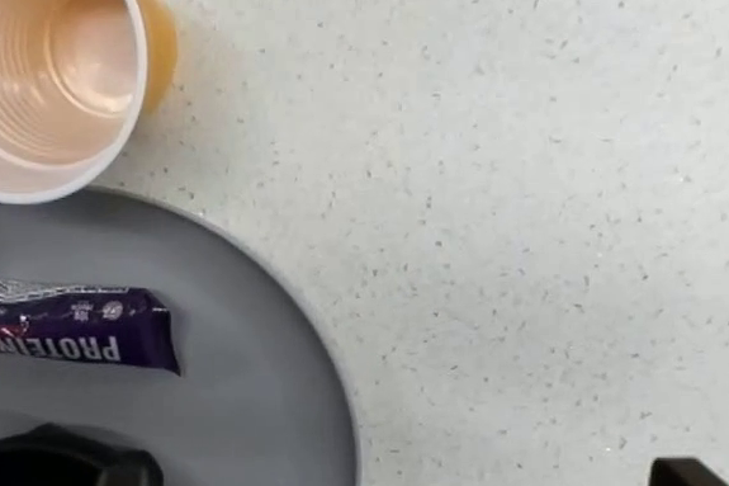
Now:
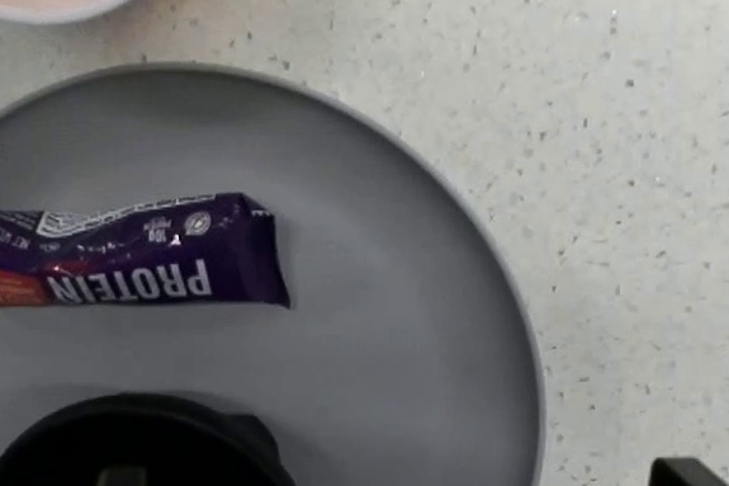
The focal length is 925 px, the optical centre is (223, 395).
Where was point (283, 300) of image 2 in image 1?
[175, 368]
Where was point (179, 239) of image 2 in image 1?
[97, 320]
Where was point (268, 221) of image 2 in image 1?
[165, 315]
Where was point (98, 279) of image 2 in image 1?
[33, 342]
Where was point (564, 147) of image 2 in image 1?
[390, 282]
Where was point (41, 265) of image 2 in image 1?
out of view
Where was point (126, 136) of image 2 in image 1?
[65, 232]
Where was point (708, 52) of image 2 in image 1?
[493, 230]
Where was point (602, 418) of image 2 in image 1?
[406, 480]
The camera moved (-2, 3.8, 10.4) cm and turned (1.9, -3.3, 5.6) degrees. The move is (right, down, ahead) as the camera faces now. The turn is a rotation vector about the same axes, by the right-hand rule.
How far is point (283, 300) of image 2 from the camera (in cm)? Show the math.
Match in image 1: (175, 368)
Lens distortion: small
Without the rotation = (175, 368) rotated by (-1.9, 3.3, -5.6) degrees = (227, 401)
Shift in y = 401 - 300 = 101 px
Pixels from centre = 401 - 395 = 6 px
Depth = (focal length * move down - pixels from centre * move ahead) / shift = (925 * 3.8 - 6 * 10.4) / 101 = (3515 - 62.4) / 101 = 3452.6 / 101 = 34.2 cm
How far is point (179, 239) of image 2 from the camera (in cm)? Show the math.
Match in image 1: (97, 320)
Lens distortion: small
Without the rotation = (97, 320) rotated by (-1.9, 3.3, -5.6) degrees = (146, 361)
Shift in y = 361 - 239 = 122 px
Pixels from centre = 361 - 395 = -34 px
Depth = (focal length * move down - pixels from centre * move ahead) / shift = (925 * 3.8 - (-34) * 10.4) / 122 = (3515 - (-353.6)) / 122 = 3868.6 / 122 = 31.7 cm
